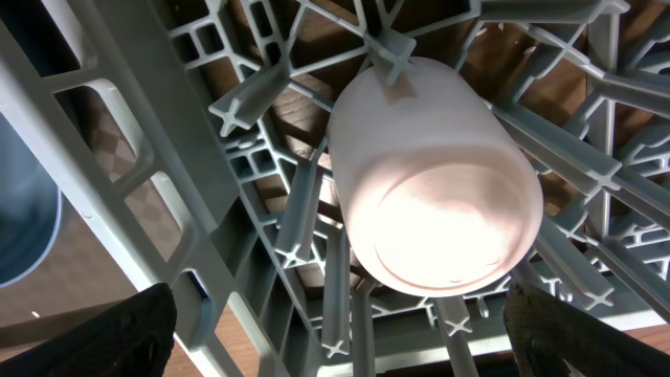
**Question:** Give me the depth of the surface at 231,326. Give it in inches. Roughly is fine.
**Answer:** Maybe 11 inches.

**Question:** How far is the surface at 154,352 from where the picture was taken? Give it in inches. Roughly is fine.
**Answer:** 3 inches or so.

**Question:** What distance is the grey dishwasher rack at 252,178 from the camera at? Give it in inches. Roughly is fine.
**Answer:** Roughly 8 inches from the viewpoint.

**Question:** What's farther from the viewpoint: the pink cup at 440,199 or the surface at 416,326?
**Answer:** The surface at 416,326 is the more distant one.

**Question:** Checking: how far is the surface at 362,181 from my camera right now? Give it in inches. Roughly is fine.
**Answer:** The depth is 4 inches.

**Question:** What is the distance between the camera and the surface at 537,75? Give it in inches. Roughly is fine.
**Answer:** It's about 6 inches away.

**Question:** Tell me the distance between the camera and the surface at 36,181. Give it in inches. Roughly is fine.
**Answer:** 8 inches, roughly.

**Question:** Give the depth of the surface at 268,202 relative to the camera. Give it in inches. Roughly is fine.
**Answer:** Around 9 inches.

